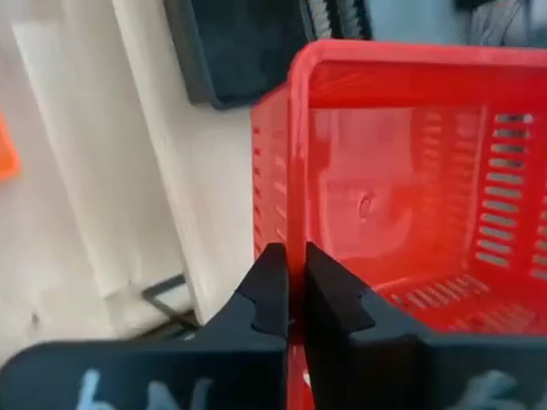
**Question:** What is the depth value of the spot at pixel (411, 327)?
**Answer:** around 63 mm

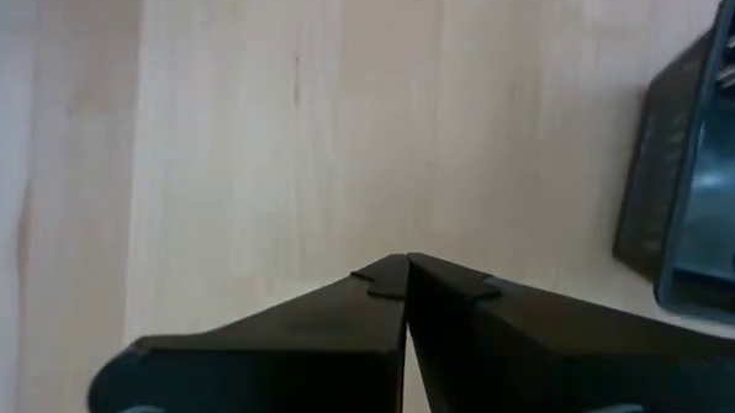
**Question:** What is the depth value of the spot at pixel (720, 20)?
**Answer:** around 133 mm

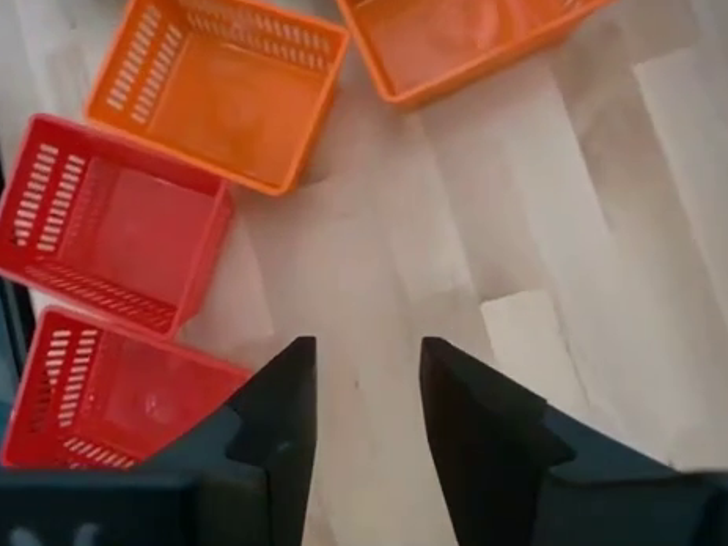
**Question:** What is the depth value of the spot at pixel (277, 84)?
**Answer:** around 376 mm

